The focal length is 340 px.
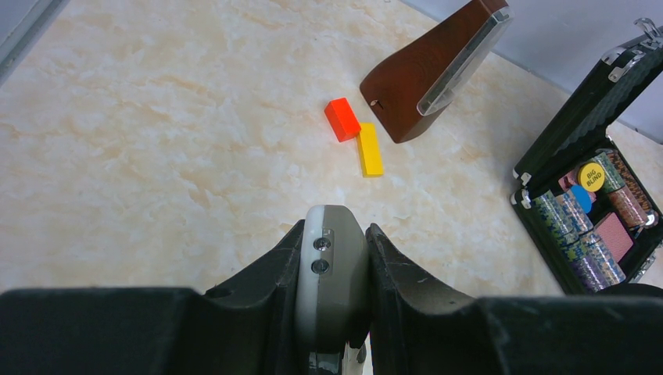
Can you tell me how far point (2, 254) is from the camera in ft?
0.954

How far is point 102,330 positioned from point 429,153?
506 millimetres

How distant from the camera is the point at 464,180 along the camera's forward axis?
0.514 m

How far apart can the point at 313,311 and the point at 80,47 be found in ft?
1.433

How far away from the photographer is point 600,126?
620 millimetres

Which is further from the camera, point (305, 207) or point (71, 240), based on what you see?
point (305, 207)

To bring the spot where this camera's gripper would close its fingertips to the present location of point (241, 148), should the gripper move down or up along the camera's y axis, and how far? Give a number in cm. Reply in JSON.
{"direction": "up", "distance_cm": 6.5}

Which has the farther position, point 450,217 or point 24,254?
point 450,217

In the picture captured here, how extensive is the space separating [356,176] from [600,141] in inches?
19.53

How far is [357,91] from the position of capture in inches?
19.41

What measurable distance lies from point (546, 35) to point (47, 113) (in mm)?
784

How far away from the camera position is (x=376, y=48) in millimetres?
538

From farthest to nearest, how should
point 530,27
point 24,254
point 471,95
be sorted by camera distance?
point 530,27 > point 471,95 > point 24,254

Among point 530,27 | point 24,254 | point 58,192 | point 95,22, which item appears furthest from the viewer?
point 530,27

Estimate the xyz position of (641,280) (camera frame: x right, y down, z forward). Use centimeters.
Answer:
(54.1, 16.6, 59.4)

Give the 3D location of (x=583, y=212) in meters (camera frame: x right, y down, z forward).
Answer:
(0.387, 0.039, 0.524)

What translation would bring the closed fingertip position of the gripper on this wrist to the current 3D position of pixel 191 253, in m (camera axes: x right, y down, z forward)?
(-0.150, 0.048, 0.196)

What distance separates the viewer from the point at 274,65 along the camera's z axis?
45.6 cm

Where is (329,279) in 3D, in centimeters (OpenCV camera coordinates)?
(-0.2, 2.6, 9.4)

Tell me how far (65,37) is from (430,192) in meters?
0.480

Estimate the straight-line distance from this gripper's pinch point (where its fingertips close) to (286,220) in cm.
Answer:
25.1

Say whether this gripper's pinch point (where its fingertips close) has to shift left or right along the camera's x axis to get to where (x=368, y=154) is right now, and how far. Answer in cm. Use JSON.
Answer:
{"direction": "right", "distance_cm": 4.2}

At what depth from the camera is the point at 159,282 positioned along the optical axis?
0.327 meters

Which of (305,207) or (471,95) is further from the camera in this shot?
(471,95)

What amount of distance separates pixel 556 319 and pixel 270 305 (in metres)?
0.048

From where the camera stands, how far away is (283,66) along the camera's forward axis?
46.1 cm

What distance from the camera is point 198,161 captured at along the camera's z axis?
1.238 feet
